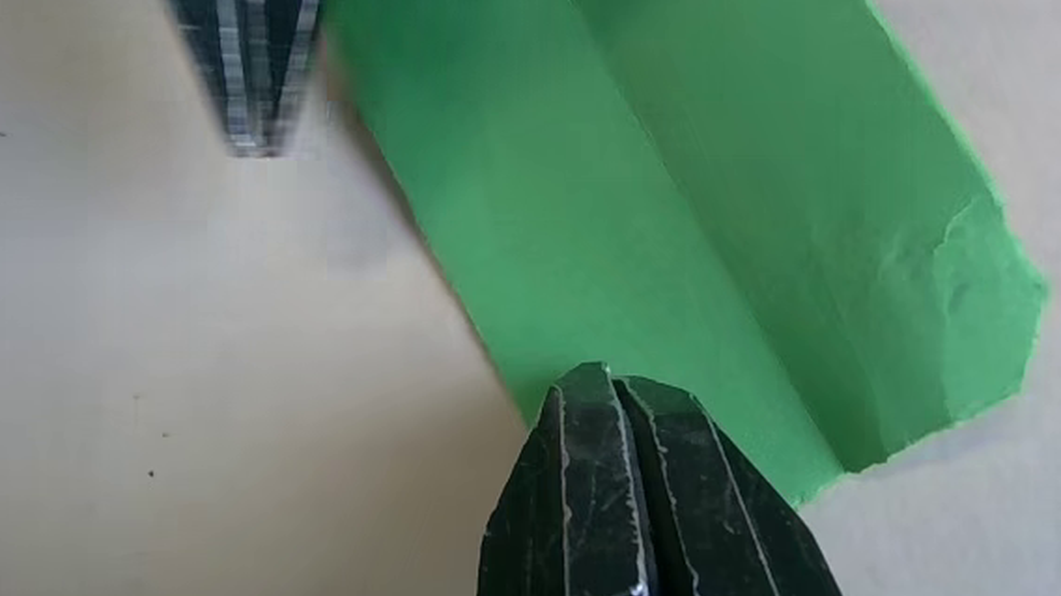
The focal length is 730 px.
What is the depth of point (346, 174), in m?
0.12
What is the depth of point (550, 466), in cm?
7.0
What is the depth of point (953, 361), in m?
0.10
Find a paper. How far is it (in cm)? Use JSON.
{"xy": [675, 165], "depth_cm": 12.5}
